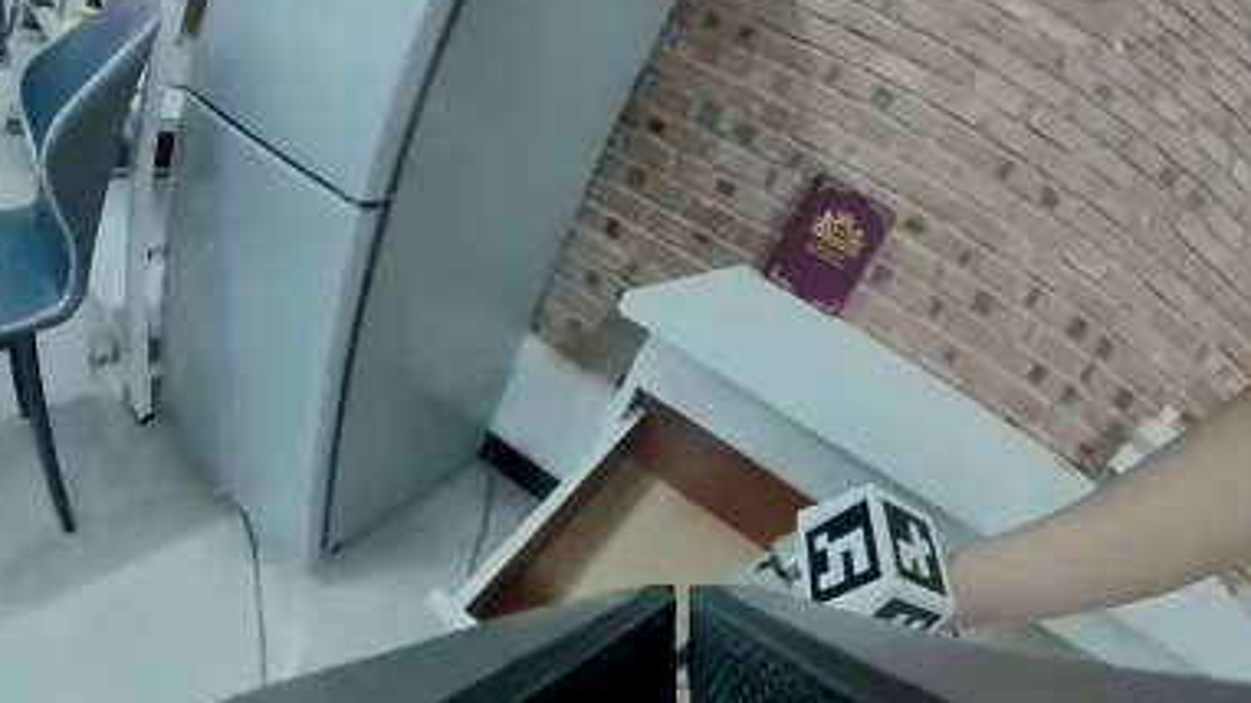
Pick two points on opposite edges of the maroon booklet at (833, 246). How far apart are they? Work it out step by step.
Actual size ≈ 17.1 cm
Edge pixels: (786, 220), (869, 267)
Apparent size = √((869 − 786)² + (267 − 220)²) = 95 px
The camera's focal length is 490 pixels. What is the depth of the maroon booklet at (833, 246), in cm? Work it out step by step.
Distance = focal length × actual size / apparent size = 490 × 17.1 / 95 = 88.2 cm
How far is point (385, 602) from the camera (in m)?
0.755
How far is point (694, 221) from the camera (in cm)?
96.9
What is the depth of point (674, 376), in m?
0.464
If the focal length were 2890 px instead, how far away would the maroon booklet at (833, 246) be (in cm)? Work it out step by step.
Distance = focal length × actual size / apparent size = 2890 × 17.1 / 95 = 520.2 cm
